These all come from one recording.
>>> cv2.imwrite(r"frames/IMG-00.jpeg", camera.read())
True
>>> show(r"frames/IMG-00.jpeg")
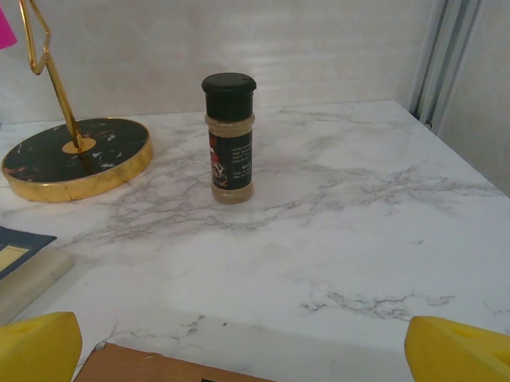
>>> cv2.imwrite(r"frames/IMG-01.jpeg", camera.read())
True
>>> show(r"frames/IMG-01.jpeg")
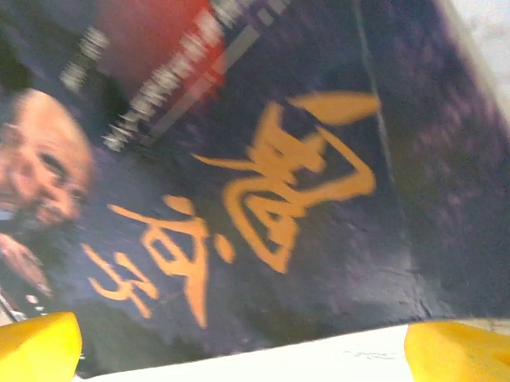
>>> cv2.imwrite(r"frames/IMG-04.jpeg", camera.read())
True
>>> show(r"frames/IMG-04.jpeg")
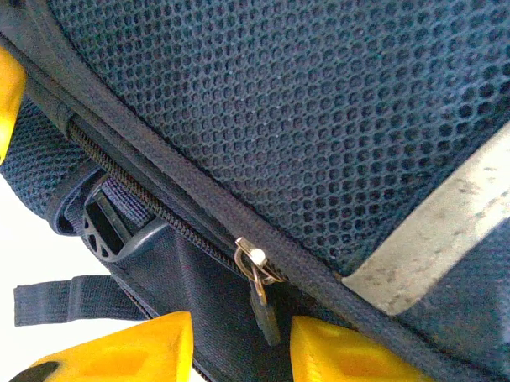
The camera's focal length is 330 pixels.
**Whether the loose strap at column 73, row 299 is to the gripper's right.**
No

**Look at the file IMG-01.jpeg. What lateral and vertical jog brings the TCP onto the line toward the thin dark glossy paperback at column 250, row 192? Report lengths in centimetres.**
Right by 0.2 cm, then up by 4.0 cm

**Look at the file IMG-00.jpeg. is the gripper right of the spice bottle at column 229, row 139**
Yes

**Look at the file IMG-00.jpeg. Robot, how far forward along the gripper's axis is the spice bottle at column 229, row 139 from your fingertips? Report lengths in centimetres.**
18.9 cm

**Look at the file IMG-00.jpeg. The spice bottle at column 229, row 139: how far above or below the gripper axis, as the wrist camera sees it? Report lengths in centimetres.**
Up by 1.0 cm

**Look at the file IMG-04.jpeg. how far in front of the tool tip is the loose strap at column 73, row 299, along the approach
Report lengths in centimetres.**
7.6 cm

